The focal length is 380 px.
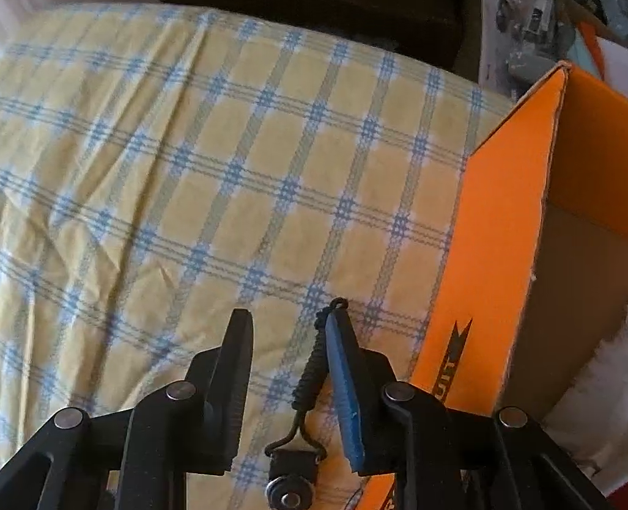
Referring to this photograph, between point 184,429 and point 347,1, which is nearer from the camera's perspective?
point 184,429

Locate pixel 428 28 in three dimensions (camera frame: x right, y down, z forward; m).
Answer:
(0.164, -0.307, 0.434)

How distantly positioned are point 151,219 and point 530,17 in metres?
0.519

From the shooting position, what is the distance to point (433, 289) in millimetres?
177

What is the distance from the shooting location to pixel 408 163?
187 millimetres

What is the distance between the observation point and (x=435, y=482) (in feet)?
0.174

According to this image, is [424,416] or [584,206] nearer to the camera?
[424,416]

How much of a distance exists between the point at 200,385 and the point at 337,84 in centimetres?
16.9

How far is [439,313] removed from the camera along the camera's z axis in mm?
163

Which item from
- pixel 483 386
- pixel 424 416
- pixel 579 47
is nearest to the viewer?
pixel 424 416

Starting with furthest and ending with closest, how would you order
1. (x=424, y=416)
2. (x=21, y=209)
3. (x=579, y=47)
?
(x=579, y=47), (x=21, y=209), (x=424, y=416)

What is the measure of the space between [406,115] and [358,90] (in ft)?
0.099

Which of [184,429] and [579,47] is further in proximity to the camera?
[579,47]

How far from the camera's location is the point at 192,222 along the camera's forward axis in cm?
17.4

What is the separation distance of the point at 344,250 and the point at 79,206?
0.459ft

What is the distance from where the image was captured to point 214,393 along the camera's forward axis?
0.266 ft

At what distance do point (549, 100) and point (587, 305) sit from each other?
13.9 cm

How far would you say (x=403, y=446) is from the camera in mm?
66

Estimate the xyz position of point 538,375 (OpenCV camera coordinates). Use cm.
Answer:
(12.3, 6.8, 17.2)

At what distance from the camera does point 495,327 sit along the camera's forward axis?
0.101 metres

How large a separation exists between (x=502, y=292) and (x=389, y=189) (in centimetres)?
9.4

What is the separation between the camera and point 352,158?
185 millimetres

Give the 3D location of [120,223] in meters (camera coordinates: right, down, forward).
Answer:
(-0.096, -0.015, 0.170)
